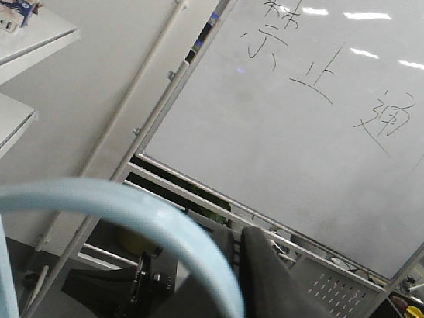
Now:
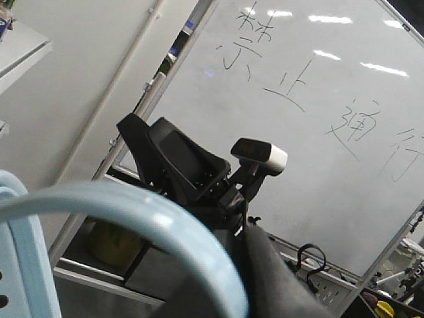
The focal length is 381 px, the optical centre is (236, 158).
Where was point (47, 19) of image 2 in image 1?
[77, 8]
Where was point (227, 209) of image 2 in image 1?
moved
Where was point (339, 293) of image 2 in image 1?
[365, 295]
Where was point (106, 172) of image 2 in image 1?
[129, 160]
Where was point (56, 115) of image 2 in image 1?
[85, 103]
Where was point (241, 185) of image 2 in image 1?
moved
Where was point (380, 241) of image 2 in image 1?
[412, 243]
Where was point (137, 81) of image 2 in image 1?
[164, 70]
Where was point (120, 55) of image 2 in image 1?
[147, 45]
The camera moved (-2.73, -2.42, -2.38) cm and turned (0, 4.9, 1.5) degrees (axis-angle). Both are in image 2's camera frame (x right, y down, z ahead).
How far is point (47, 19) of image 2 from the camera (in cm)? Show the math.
In image 1: (77, 8)
Lens distortion: small
Without the rotation = (77, 8) rotated by (0, -4.9, -1.5) degrees = (33, 7)
Parallax in x = 33 - 47 = -14 px
Pixels from centre = 33 - 236 = -203 px
Depth = (focal length * move right - pixels from centre * move ahead) / parallax = (381 * (-2.73) - (-203) * (-2.38)) / (-14) = (-1040.13 - 483.14) / (-14) = -1523.27 / (-14) = 108.8 cm
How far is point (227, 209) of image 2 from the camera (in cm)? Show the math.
In image 1: it moved, so can't triangulate
Estimated depth: about 37.7 cm
